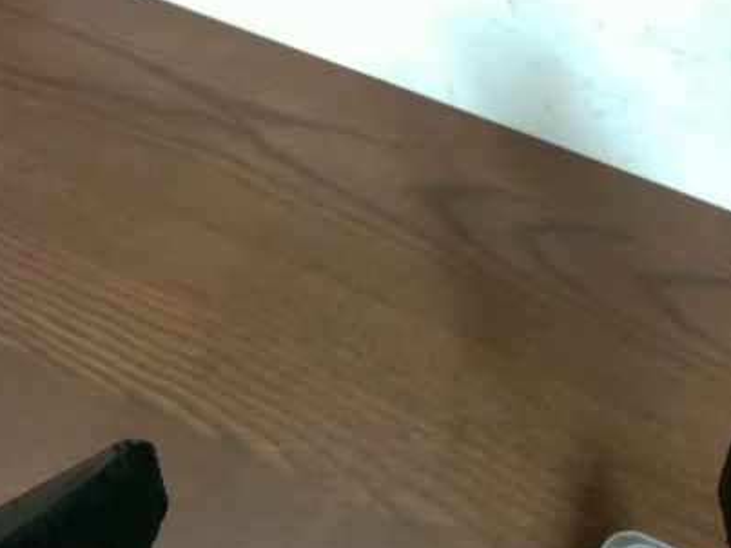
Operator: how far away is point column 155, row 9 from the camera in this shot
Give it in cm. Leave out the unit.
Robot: 61.3
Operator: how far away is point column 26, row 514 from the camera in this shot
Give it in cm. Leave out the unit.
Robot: 7.3
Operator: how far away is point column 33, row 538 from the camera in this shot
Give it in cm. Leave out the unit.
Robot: 7.2
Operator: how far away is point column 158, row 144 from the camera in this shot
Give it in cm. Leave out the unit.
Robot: 54.4
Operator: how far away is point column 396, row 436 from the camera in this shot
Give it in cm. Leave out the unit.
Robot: 43.4
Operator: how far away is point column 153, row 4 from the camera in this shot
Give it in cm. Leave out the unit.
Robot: 61.6
